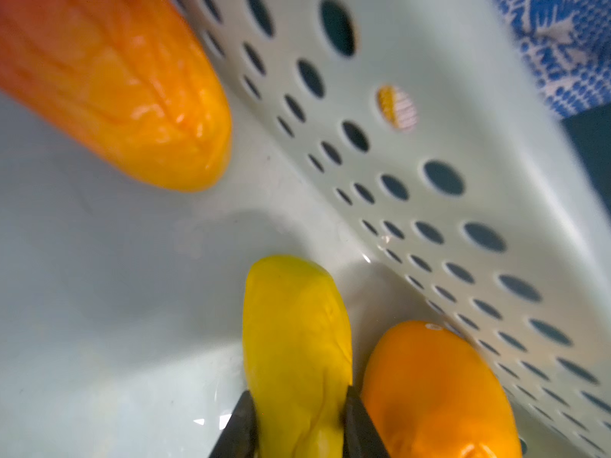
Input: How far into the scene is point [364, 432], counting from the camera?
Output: Depth: 6.8 cm.
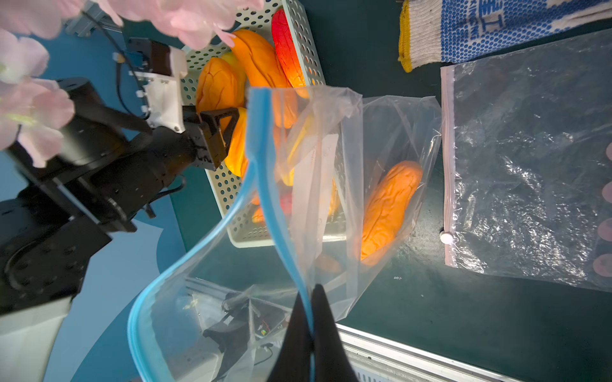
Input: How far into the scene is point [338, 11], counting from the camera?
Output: Depth: 30.3 cm.
